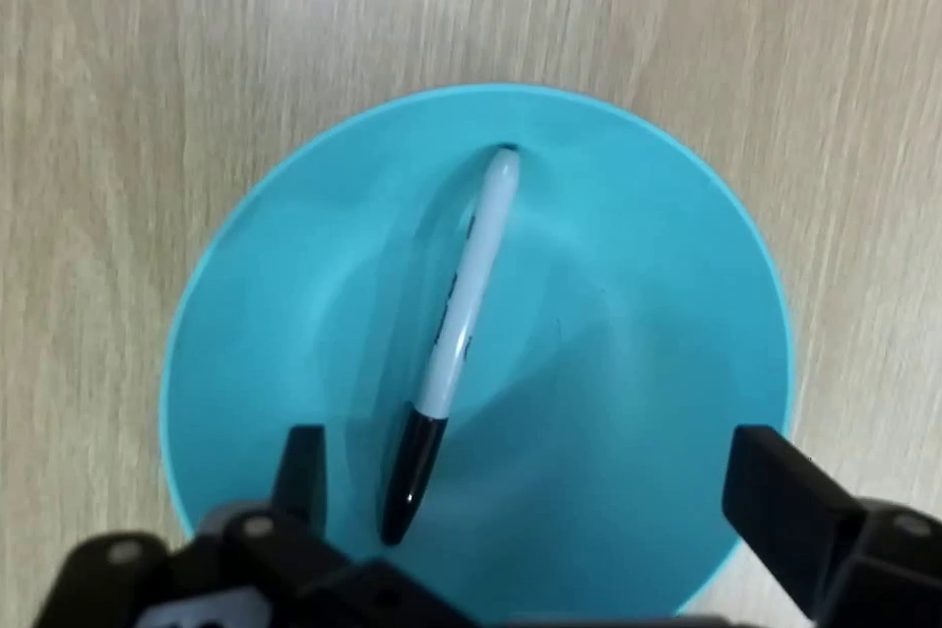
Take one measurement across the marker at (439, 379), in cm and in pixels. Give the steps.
Real size ~ 12.6 cm
Endpoints: (389, 545), (509, 148)
Apparent size = sqrt((509 - 389)**2 + (545 - 148)**2) = 415 px
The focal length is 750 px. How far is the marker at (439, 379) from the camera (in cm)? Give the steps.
Depth = focal length * real size / apparent size = 750 * 12.6 / 415 = 22.8 cm
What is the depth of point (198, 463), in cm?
19.2
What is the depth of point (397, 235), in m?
0.235
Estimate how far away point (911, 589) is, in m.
0.093
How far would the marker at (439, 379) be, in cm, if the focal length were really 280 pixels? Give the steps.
Depth = focal length * real size / apparent size = 280 * 12.6 / 415 = 8.5 cm
